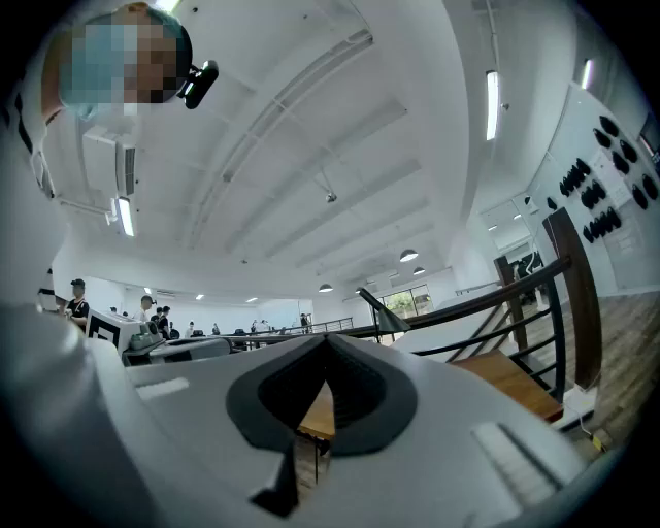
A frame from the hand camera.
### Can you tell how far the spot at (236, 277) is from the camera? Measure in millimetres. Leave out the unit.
5289

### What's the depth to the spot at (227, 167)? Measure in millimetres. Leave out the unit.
2109

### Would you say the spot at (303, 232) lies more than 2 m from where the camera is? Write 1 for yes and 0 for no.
1

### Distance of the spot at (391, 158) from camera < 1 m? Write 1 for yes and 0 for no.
0

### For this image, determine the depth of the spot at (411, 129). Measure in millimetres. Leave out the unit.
2236

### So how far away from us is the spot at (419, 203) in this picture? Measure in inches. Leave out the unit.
171.9

